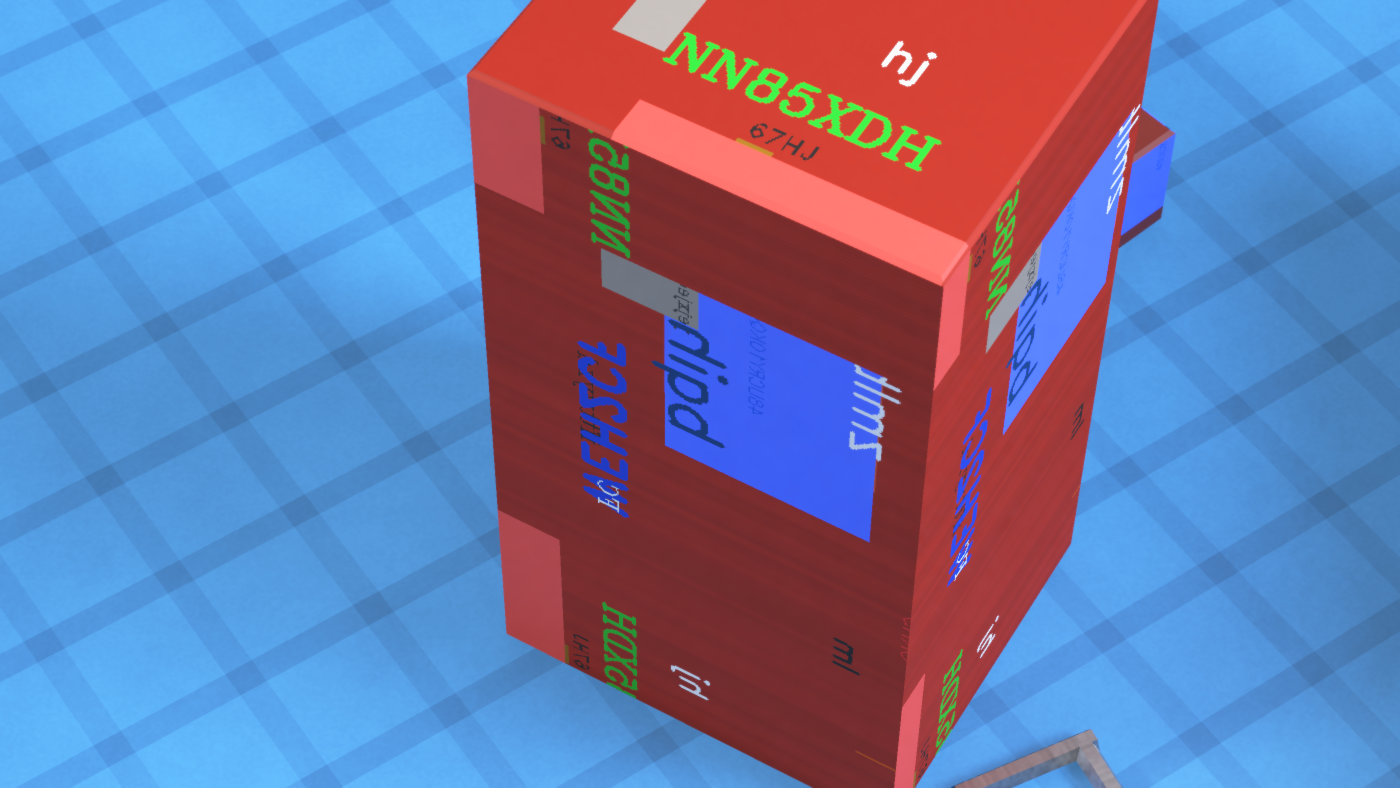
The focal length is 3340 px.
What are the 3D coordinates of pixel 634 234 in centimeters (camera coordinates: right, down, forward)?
(-0.9, -2.1, 43.9)

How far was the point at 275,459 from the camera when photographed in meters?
0.558

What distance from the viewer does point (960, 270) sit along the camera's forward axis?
16.36 inches

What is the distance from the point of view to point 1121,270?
0.585 metres

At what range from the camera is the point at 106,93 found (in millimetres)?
609

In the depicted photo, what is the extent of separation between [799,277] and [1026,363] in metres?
0.054

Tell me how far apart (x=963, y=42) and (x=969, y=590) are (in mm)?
95

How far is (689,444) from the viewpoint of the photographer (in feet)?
1.534

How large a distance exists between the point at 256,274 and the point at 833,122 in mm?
182

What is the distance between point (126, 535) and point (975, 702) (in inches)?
5.58

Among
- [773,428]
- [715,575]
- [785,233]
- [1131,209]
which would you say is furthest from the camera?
[1131,209]

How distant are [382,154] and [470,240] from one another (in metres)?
0.026

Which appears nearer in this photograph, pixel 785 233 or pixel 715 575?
pixel 785 233

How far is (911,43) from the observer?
0.436 m

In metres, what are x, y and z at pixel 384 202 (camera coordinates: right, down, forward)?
(-0.056, -0.034, 0.593)

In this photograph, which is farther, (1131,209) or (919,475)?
(1131,209)

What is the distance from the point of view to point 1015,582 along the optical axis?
0.521 metres

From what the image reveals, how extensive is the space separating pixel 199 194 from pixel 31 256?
0.104 feet

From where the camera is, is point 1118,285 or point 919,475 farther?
point 1118,285

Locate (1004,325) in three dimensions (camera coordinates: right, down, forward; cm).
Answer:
(4.1, -0.9, 44.7)

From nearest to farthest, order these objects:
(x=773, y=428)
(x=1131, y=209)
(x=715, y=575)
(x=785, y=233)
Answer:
(x=785, y=233) → (x=773, y=428) → (x=715, y=575) → (x=1131, y=209)

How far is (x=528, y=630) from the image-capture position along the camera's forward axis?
531mm

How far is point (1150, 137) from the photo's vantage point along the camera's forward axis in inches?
22.51
